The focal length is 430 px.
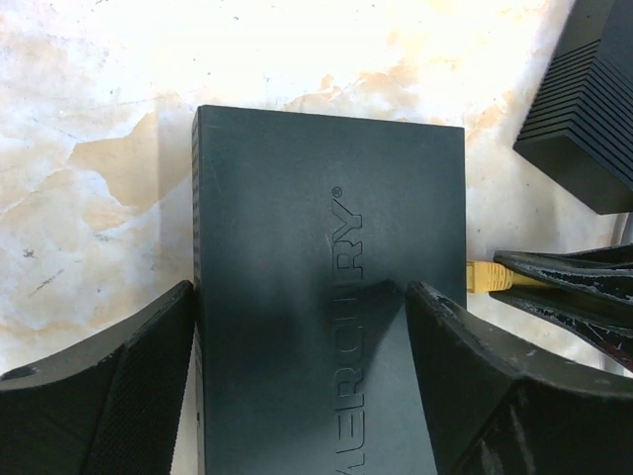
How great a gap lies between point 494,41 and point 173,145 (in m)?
0.155

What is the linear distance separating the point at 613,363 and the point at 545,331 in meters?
0.051

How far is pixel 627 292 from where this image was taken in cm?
14.4

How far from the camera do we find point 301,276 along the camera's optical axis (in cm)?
14.0

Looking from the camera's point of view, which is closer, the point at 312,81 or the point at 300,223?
the point at 300,223

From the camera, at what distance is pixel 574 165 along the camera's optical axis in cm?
19.5

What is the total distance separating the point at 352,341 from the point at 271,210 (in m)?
0.052

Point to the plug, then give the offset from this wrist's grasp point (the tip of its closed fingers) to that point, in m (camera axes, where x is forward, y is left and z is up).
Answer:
[486,276], offset (0.027, -0.073, 0.003)

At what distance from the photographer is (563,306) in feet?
0.535

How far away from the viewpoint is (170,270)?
15.0 centimetres

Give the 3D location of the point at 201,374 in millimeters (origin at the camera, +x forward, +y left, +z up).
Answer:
(131, 36, -42)

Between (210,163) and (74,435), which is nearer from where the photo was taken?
(74,435)

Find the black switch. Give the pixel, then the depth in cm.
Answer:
[275,219], 13.7 cm

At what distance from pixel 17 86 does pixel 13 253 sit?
54 mm

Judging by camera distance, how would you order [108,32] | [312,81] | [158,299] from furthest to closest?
[312,81] > [108,32] > [158,299]

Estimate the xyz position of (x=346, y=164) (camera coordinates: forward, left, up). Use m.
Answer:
(0.146, -0.010, 0.025)

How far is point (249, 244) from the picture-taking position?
134 mm

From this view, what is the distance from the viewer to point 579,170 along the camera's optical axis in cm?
19.8

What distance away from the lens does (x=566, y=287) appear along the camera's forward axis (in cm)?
16.0
